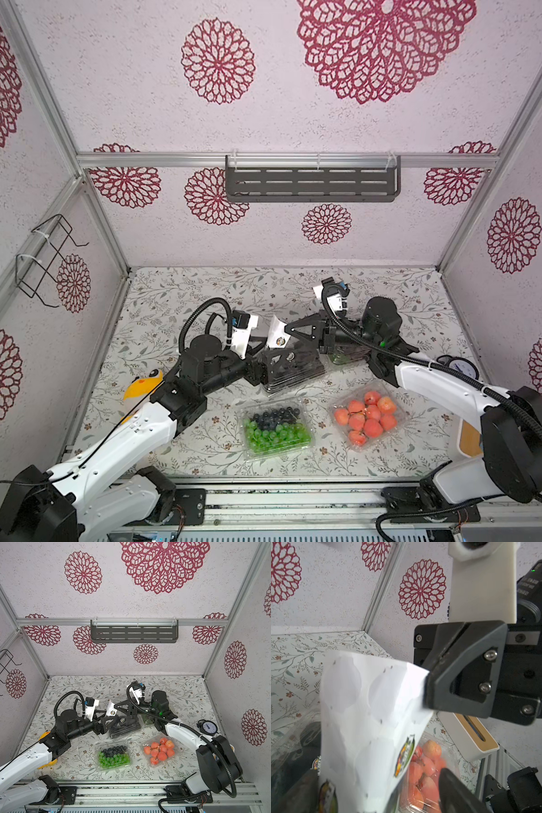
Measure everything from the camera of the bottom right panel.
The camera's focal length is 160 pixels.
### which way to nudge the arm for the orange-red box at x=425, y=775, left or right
Right, as far as I can tell.

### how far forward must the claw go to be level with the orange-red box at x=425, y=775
Still 16 centimetres.

